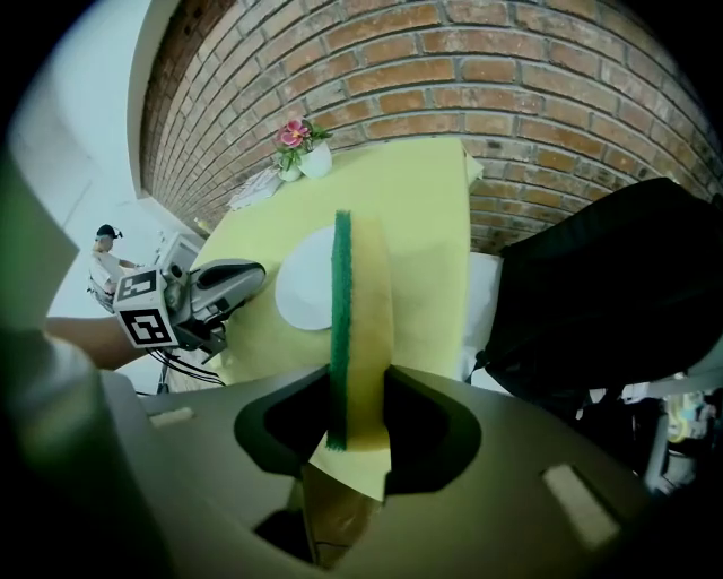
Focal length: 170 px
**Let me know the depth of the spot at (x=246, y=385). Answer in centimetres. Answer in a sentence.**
The range from the camera to the spot at (x=246, y=385) is 5.8 cm.

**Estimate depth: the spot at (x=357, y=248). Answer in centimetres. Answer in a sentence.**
The distance between the lens and the spot at (x=357, y=248) is 10.7 cm.

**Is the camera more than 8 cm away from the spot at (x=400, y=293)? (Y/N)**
Y

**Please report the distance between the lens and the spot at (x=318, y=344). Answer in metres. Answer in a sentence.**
From the viewpoint of this photo, the spot at (x=318, y=344) is 0.185 m away.

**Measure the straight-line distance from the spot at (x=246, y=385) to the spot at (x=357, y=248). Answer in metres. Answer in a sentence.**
Going straight from the spot at (x=246, y=385) to the spot at (x=357, y=248) covers 0.094 m.

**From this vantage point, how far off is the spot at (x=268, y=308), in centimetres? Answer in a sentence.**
The spot at (x=268, y=308) appears at a camera distance of 23.7 cm.

